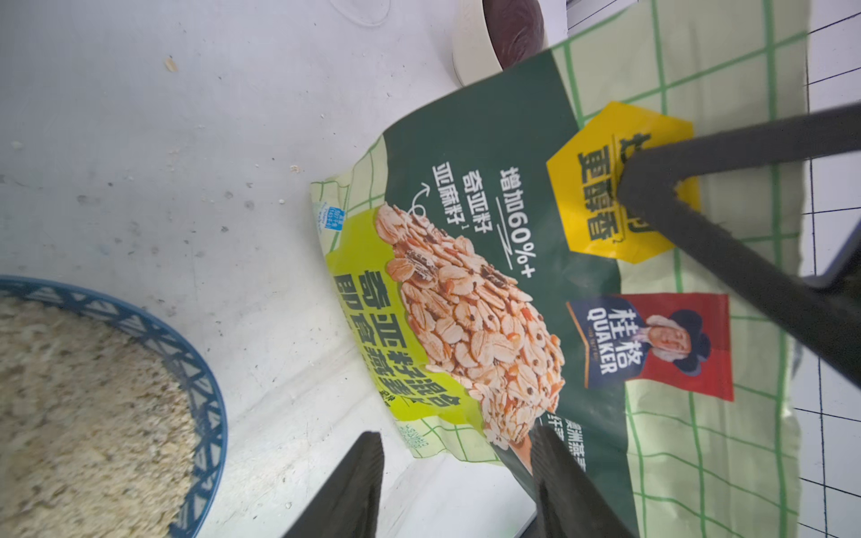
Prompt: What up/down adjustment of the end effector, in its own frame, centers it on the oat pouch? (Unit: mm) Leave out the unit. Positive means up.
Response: 26

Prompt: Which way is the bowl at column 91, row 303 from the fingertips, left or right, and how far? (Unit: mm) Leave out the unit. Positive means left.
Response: 111

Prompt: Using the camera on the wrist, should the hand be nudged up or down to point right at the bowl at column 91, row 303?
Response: up

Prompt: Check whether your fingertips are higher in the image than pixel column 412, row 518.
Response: yes

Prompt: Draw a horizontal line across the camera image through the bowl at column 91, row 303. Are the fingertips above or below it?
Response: below

